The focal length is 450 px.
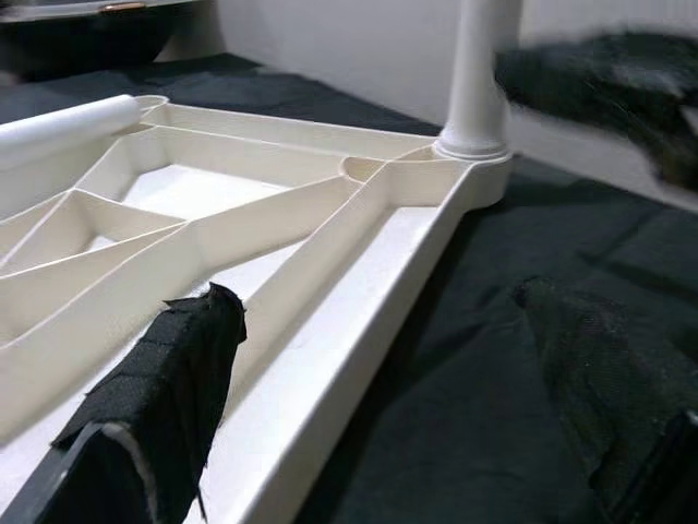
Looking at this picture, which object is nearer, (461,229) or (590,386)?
(590,386)

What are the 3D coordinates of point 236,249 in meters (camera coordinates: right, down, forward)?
(-0.065, -0.007, 0.254)

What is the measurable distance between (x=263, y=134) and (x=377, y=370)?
0.276 metres

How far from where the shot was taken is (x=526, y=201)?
0.328 m

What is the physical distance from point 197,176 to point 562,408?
1.170ft

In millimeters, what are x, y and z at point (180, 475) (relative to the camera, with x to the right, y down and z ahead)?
(-26, 33, 68)

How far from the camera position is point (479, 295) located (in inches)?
9.24

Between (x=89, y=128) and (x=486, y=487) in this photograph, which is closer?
(x=486, y=487)

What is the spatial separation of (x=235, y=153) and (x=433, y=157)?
0.550 ft

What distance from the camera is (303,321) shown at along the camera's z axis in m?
0.217

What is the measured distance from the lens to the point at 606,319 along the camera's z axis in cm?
7.4

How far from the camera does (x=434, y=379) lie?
7.46 inches

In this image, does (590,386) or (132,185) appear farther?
(132,185)

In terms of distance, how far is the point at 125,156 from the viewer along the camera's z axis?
14.38 inches

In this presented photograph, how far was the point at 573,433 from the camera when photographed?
7.9 cm

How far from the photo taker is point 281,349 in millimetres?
202

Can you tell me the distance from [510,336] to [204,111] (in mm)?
354

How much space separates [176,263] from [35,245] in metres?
0.089

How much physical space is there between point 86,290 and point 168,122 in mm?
279

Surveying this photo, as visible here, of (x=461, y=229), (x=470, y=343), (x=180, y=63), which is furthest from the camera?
(x=180, y=63)

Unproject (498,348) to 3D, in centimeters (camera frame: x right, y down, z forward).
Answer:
(6.8, 4.0, 20.2)

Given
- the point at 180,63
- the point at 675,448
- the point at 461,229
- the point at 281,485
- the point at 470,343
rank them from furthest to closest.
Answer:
the point at 180,63 → the point at 461,229 → the point at 470,343 → the point at 281,485 → the point at 675,448

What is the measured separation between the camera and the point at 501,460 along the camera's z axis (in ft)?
0.515
